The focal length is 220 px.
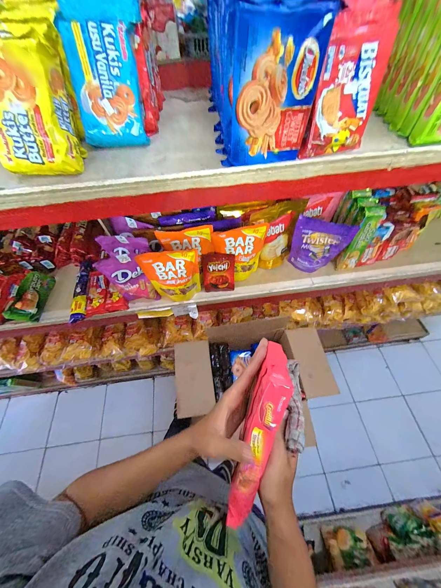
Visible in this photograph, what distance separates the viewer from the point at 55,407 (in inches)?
51.41

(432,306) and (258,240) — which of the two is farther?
(432,306)

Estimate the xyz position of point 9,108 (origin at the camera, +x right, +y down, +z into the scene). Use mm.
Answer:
(-316, -279, 333)

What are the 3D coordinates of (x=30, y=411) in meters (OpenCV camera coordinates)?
(-1.108, 0.685, 1.297)

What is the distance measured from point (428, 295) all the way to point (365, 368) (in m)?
0.699

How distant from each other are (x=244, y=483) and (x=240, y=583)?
4.09 inches

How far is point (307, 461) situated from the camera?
3.930ft

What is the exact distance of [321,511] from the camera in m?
1.079

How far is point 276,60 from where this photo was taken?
0.264 m

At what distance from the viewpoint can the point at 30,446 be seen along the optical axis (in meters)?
1.228

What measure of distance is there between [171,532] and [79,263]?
762mm

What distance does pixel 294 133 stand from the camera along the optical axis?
339mm

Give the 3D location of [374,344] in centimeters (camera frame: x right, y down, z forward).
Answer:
(101.4, 33.1, 146.2)

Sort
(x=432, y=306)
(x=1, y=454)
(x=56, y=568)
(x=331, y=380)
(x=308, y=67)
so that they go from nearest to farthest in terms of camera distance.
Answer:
(x=56, y=568), (x=308, y=67), (x=331, y=380), (x=432, y=306), (x=1, y=454)

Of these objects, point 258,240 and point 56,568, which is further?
point 258,240

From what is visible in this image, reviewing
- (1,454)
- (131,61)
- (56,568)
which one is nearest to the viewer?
(56,568)

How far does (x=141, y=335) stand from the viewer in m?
1.002

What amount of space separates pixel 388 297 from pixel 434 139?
622mm

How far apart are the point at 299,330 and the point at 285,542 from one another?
2.354 feet

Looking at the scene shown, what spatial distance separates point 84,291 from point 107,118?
1.607ft

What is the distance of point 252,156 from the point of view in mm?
359

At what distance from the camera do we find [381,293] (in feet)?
2.890
